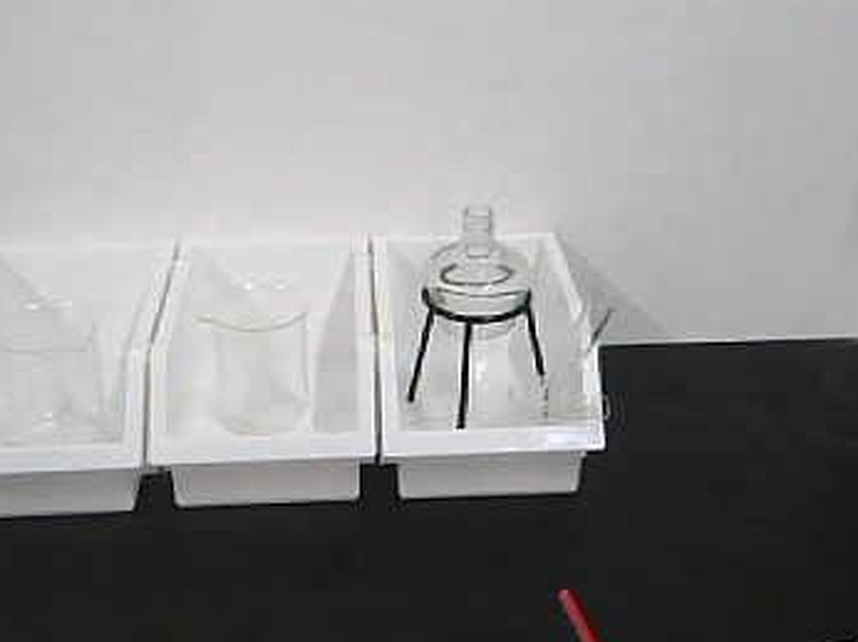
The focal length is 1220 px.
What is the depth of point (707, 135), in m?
0.998
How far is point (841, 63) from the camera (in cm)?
99.0
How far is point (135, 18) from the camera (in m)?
0.933
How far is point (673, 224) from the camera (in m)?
1.027
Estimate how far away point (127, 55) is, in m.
0.940
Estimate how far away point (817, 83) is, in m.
0.996
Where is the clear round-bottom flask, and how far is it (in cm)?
(474, 288), 90.2 cm
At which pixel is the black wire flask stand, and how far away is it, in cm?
(464, 358), 103.2 cm
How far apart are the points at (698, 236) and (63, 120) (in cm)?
52.9
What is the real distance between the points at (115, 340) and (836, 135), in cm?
62.5
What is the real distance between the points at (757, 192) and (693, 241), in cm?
6.7
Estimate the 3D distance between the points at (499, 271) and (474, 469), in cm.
14.7
